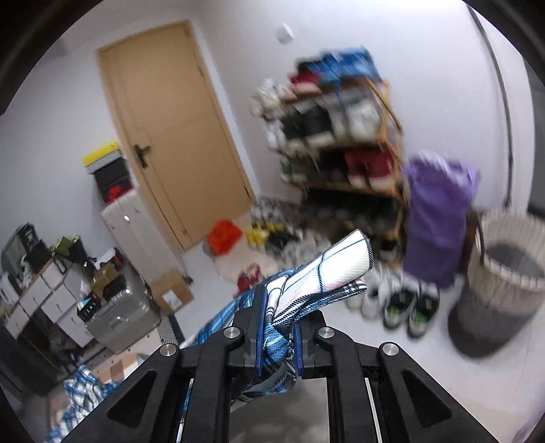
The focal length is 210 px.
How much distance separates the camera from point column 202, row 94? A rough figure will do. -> 146 cm.
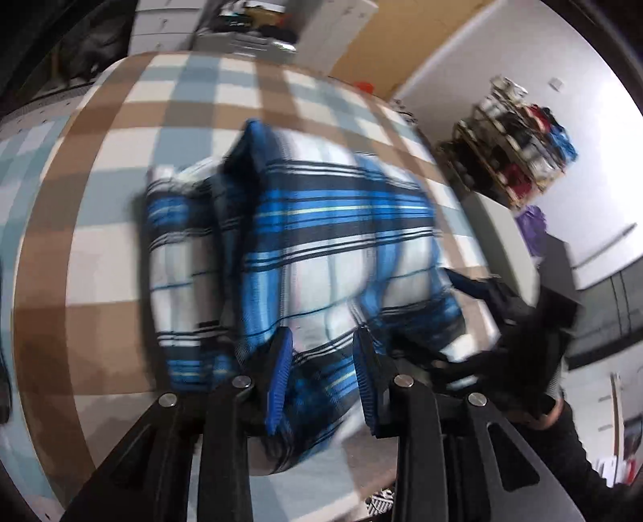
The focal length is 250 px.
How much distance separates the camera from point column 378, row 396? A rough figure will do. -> 8 cm.
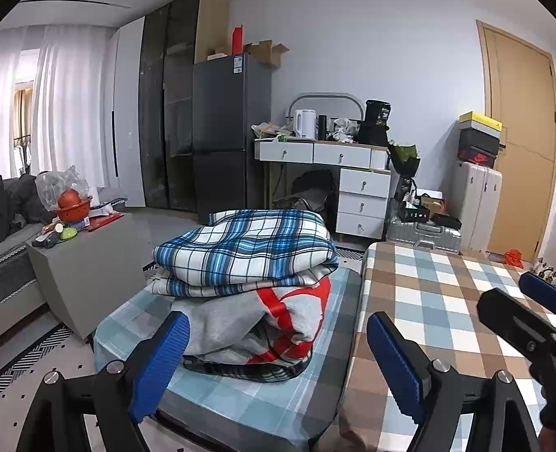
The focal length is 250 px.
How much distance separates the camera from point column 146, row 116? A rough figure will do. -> 201 cm.
